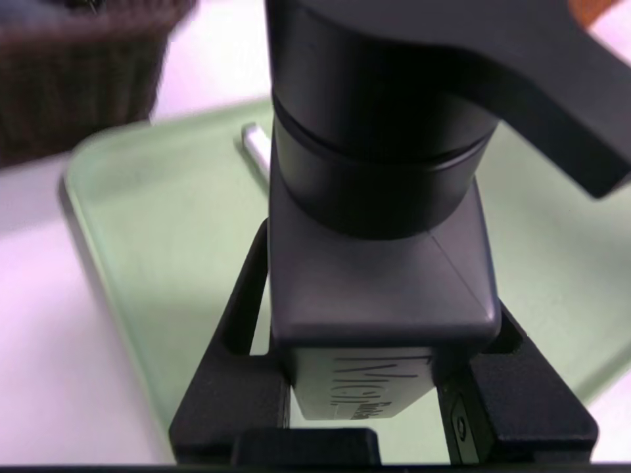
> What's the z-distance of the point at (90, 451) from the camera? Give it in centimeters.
about 17.6 cm
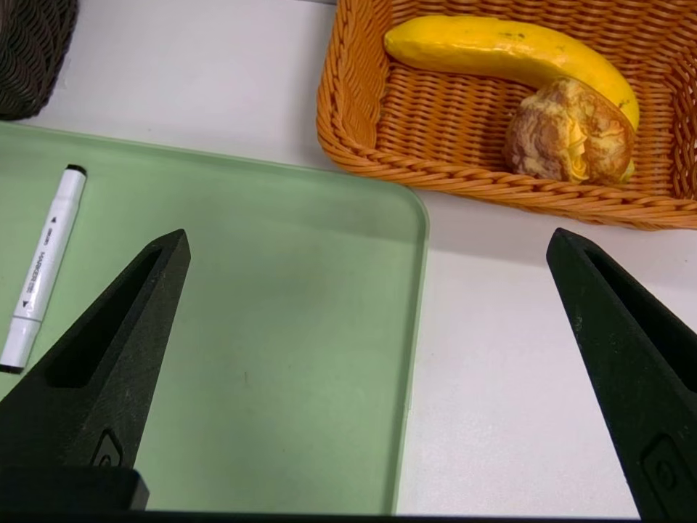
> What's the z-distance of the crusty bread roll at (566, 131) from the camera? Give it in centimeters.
about 29.2 cm
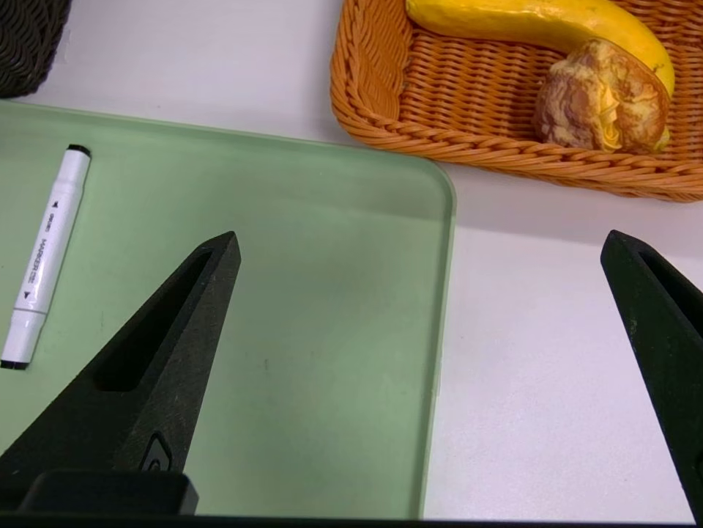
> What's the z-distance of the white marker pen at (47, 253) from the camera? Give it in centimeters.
about 31.9 cm
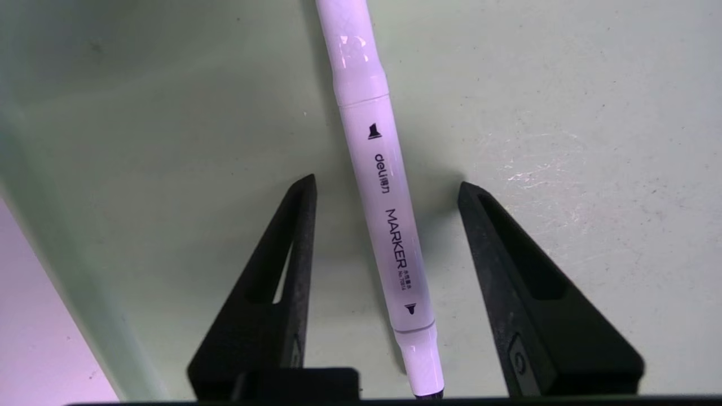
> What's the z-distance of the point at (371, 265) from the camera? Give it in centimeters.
about 13.7 cm
